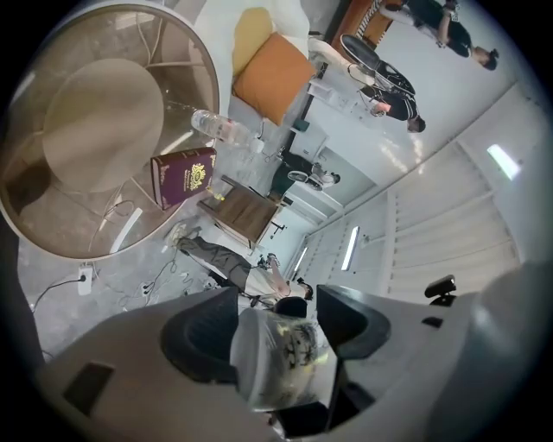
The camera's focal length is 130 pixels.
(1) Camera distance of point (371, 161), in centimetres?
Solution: 251.0 cm
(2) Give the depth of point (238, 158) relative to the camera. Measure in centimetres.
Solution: 146.6 cm
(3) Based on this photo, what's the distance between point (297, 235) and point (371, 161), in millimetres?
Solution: 4145 mm
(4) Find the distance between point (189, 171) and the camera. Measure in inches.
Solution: 13.7 in
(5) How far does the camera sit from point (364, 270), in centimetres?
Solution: 238.1 cm
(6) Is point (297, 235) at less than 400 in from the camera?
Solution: yes
